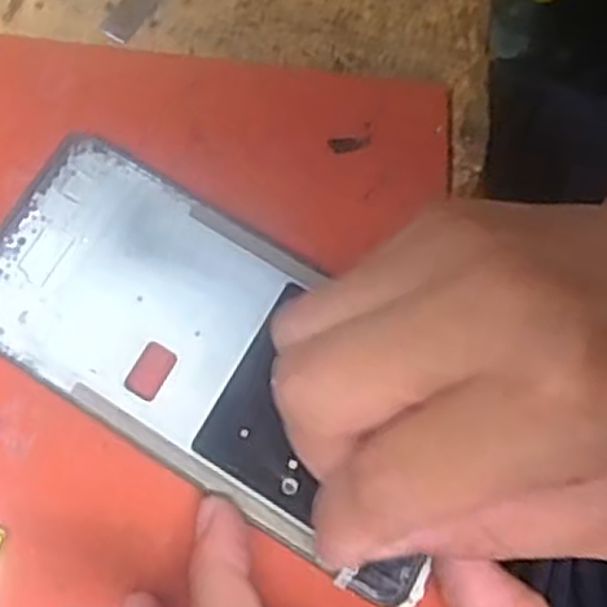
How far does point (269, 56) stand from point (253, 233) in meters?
0.071

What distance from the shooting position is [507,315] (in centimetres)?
19.8

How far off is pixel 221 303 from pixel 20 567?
93 mm

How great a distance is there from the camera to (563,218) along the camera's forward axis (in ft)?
0.772

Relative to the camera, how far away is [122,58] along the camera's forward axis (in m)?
0.284

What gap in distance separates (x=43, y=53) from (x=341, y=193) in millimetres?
113

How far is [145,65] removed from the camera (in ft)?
0.934

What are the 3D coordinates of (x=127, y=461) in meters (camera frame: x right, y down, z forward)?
(-0.051, 0.045, 0.252)

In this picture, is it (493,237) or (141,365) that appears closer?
(493,237)

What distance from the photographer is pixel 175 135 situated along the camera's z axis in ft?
0.914

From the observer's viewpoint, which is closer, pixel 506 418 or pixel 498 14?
pixel 506 418

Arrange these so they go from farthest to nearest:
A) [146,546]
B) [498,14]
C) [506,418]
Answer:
[498,14], [146,546], [506,418]

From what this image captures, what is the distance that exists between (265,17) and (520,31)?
0.647 metres

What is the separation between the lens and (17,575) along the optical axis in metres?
0.240

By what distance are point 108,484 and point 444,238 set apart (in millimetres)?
117

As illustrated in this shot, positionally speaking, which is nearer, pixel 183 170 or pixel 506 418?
pixel 506 418

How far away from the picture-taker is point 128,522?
0.817 ft

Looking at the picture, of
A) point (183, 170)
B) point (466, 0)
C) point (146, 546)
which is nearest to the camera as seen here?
point (146, 546)

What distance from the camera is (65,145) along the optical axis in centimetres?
26.6

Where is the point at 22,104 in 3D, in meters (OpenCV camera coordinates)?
(-0.094, -0.066, 0.271)

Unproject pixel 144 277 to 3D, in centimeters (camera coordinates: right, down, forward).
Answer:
(-4.9, -0.8, 26.2)

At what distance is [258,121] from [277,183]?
23mm

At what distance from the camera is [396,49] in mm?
306
